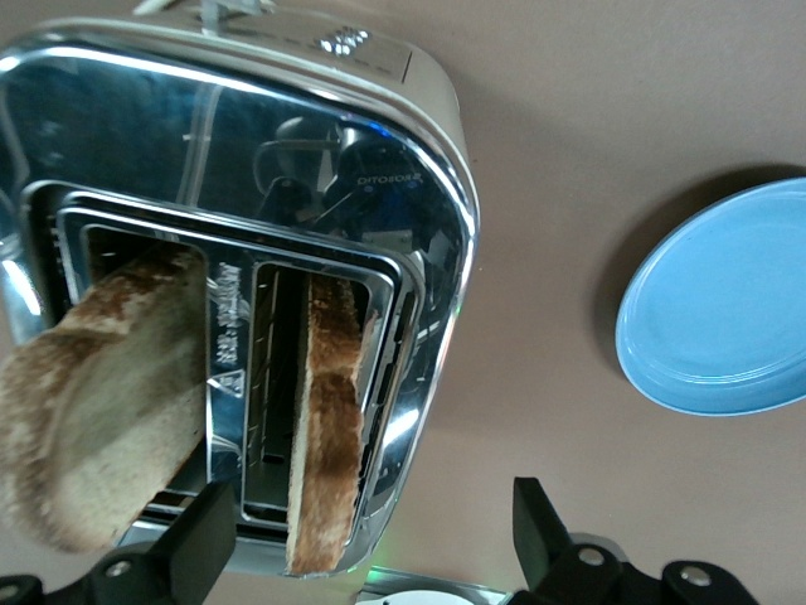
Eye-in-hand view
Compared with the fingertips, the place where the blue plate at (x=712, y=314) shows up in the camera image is higher.
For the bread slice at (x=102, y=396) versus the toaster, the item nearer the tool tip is the bread slice.
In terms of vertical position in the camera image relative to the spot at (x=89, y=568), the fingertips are further up.
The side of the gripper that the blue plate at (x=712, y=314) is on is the right.
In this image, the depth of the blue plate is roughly 14.3 in.
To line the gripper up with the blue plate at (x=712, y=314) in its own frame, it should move 9.4 in to the right and 1.6 in up.
